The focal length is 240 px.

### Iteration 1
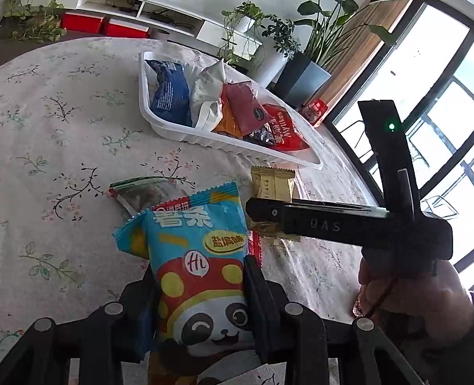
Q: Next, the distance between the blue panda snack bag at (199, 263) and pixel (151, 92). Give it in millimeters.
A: 231 millimeters
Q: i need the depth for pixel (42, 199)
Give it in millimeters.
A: 130 millimeters
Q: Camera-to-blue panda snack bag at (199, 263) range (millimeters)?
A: 98 millimeters

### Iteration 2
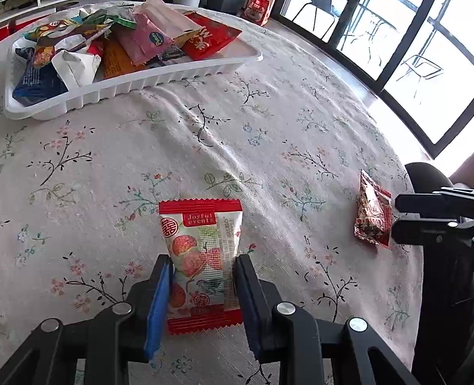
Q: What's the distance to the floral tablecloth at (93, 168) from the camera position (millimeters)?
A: 146 millimeters
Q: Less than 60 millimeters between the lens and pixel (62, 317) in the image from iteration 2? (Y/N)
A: N
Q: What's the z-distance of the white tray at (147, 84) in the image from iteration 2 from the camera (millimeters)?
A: 203 millimeters
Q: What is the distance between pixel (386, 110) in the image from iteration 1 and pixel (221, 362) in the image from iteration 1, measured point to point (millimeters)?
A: 178 millimeters
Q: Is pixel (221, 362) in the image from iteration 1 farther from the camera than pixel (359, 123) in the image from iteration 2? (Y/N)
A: N
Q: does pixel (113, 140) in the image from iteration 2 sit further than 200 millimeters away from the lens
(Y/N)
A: N
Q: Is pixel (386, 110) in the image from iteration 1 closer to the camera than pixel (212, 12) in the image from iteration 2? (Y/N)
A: Y
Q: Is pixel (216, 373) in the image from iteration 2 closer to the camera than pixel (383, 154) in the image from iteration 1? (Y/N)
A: Y
